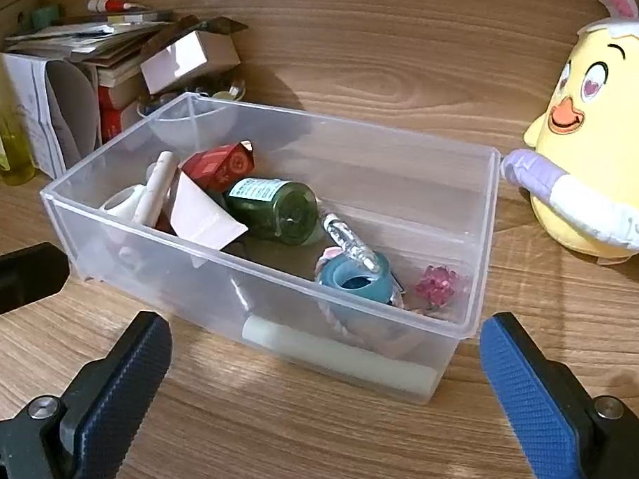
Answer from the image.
1. If the dark green bottle at pixel (278, 209) and the yellow bunny-eared plush are sorted by x with reverse=True, which ends up last, the yellow bunny-eared plush or the dark green bottle at pixel (278, 209)?
The dark green bottle.
2. If someone named the wrong side of the yellow bunny-eared plush for the dark green bottle at pixel (278, 209) from the camera's view, which side would the error say: left or right?
Right.
